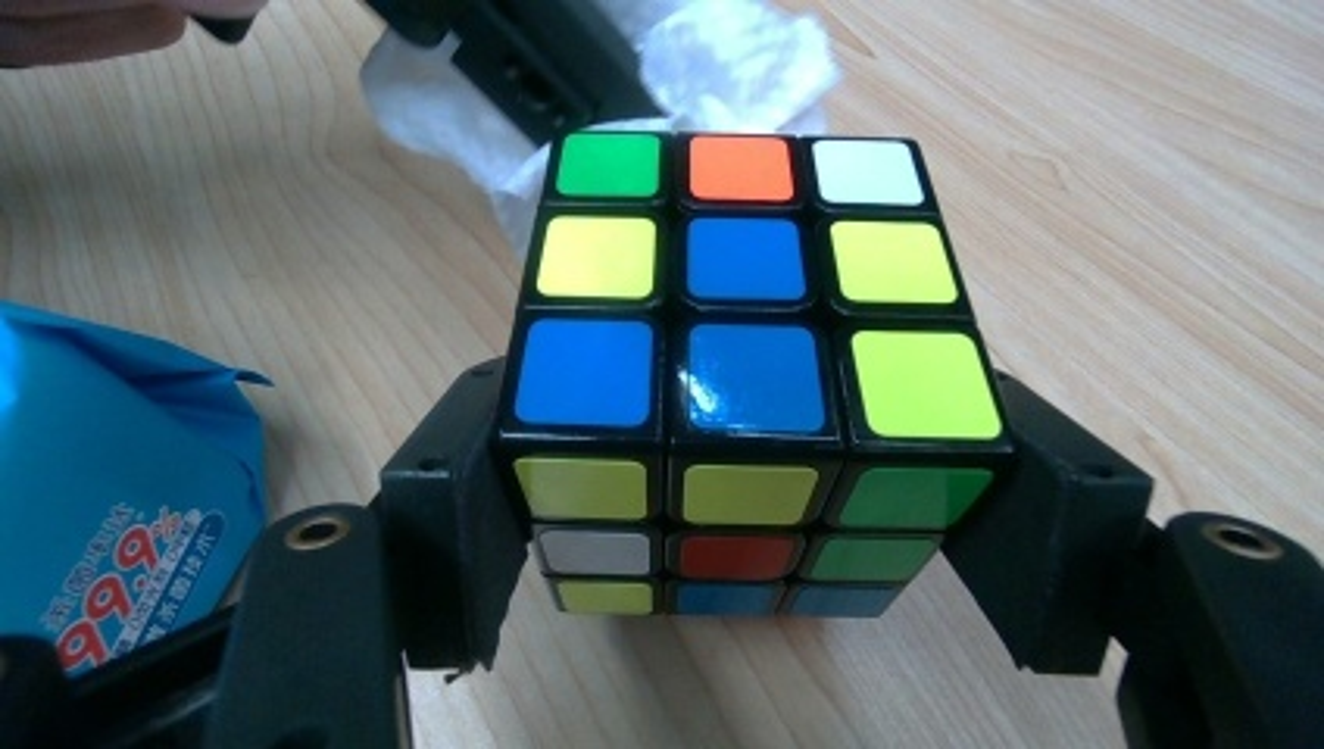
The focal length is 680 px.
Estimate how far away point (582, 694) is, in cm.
12.3
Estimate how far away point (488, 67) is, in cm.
10.8
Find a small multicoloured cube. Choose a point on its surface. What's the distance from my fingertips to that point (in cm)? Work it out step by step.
Where the fingertips would meet: at (714, 413), depth ≈ 11.2 cm
Small multicoloured cube: at (750, 429), depth ≈ 6.4 cm
Ahead = object depth - fingertip depth = 6.4 - 11.2 = -4.8 cm
Right of the fingertips ≈ 0.0 cm
Down from the fingertips ≈ -0.1 cm
Total distance = √(ahead² + right² + down²) = √((-4.8)² + 0.0² + (-0.1)²) = 4.8 cm
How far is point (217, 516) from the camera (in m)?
0.121
